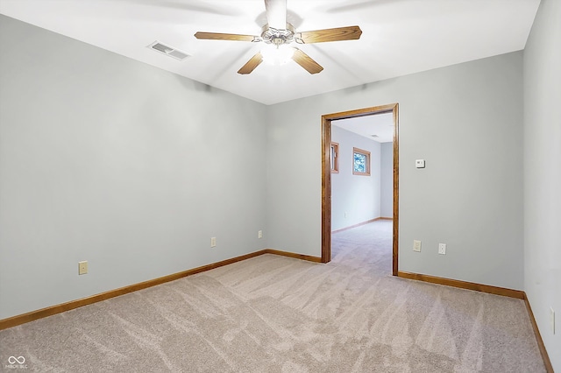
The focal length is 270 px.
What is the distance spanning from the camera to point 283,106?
4336mm

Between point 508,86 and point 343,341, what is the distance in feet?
9.35

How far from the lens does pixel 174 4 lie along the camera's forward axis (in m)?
1.97

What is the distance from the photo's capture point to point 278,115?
14.4ft

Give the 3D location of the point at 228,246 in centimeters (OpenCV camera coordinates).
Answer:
(-73, 84, 385)

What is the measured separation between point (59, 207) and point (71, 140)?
0.59 metres

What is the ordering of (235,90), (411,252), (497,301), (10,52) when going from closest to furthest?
(10,52)
(497,301)
(411,252)
(235,90)

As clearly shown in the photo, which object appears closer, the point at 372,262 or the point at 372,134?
the point at 372,262

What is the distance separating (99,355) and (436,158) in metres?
3.50

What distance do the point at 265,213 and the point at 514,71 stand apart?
3.47 meters

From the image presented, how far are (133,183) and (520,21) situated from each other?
370cm

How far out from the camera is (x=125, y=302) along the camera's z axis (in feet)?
8.41

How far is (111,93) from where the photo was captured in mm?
2670

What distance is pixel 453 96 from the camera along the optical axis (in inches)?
117

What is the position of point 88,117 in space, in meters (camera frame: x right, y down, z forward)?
(-1.76, -0.63, 2.52)

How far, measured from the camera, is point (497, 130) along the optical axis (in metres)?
2.75

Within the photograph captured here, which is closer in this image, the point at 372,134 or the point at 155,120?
the point at 155,120

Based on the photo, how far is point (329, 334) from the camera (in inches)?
78.8

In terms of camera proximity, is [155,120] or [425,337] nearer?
[425,337]

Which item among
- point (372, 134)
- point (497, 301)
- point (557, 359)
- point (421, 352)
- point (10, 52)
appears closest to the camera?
point (557, 359)

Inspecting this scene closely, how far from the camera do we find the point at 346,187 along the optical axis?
6988 millimetres

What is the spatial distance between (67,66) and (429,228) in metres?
3.93

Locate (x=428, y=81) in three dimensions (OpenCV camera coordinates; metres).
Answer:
(1.68, -1.19, 3.12)
